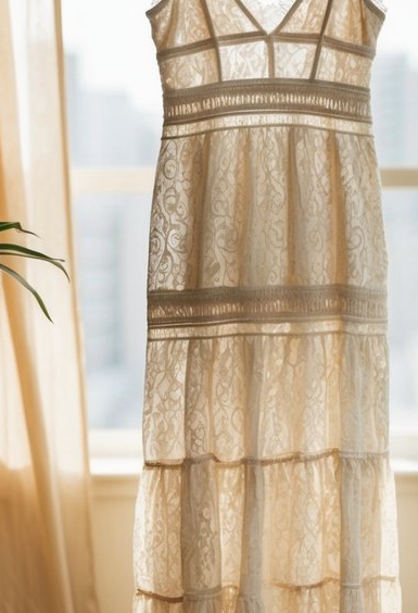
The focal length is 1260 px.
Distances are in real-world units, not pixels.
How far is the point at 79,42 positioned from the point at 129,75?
0.46 ft

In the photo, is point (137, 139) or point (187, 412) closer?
point (187, 412)

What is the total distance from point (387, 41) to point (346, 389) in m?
1.13

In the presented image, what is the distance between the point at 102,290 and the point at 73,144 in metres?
0.35

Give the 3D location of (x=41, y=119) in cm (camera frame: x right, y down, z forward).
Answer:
(-35, -39, 262)

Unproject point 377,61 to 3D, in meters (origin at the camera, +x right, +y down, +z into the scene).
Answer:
(0.40, -0.58, 2.93)

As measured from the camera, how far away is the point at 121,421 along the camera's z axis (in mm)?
2998

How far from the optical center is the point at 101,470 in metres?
2.88

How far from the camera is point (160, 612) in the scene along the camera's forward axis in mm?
2119

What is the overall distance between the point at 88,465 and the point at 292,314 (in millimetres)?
800

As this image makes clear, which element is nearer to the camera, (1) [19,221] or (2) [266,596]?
(2) [266,596]

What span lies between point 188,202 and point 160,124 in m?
0.88

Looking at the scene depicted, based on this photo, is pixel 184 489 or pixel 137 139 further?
pixel 137 139

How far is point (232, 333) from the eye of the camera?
6.92 feet

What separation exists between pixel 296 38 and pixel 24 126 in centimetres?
77

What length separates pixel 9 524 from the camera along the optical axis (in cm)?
269

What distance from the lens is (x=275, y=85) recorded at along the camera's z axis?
208cm

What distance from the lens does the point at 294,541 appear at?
213 centimetres

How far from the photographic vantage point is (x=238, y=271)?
6.92 ft

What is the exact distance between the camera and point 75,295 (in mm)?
2667

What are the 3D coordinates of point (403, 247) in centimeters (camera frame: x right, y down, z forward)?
(46, -14, 296)
